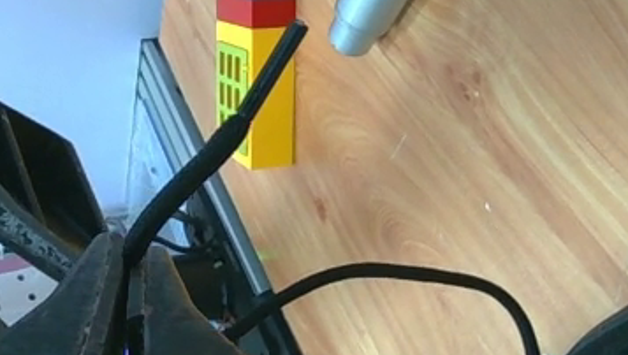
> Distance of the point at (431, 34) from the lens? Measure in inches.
Approx. 15.1 in.
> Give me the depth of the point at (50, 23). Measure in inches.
Approx. 30.0 in.
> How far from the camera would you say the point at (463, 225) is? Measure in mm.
Approx. 381 mm.
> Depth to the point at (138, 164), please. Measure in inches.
Approx. 36.4 in.
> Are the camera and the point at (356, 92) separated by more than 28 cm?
Yes.
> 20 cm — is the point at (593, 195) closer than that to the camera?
No.
